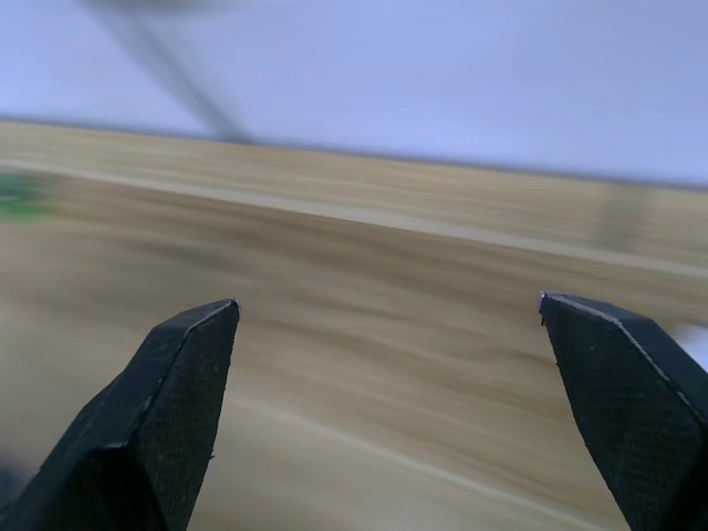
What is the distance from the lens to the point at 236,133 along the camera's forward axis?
41.3 centimetres

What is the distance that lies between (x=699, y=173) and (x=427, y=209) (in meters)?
0.170

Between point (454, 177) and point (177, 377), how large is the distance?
26.8 cm

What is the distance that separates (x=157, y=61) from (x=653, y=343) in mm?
391

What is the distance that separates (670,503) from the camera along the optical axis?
6.1 centimetres

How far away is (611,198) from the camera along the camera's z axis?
27.1 cm

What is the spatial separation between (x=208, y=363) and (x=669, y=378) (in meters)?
0.077

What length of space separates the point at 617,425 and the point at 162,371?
7.5 cm

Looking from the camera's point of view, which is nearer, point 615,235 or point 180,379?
point 180,379

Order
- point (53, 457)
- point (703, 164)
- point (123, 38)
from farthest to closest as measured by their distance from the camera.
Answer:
point (123, 38) → point (703, 164) → point (53, 457)

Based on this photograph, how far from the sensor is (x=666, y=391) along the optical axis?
62 mm

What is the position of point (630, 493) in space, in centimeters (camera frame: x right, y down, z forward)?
(4.4, 3.6, 6.9)

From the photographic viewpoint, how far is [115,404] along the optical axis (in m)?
0.061

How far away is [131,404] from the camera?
0.060 m

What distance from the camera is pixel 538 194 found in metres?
0.282

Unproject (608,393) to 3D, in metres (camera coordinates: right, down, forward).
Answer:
(0.045, 0.022, 0.075)

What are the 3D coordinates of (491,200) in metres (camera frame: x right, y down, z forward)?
(0.091, -0.045, 0.287)

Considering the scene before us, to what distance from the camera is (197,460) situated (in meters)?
0.074

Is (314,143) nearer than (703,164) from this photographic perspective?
No

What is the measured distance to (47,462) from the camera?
0.056 m

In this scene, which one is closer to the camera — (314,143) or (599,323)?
(599,323)

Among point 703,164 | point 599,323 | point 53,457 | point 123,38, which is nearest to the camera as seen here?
point 53,457

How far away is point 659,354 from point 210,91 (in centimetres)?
37.9
